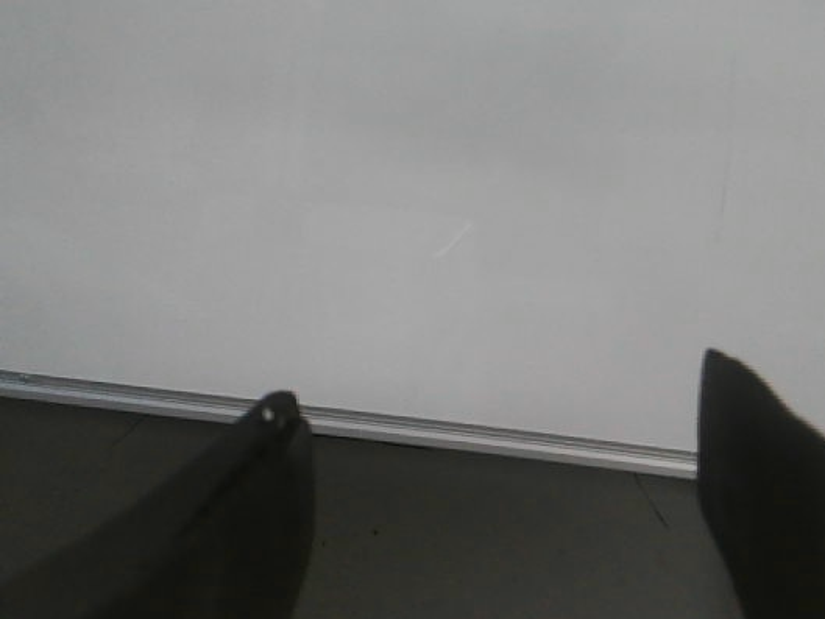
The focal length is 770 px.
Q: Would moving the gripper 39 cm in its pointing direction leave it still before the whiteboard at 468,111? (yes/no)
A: No.
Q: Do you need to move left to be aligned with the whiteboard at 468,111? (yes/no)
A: Yes.
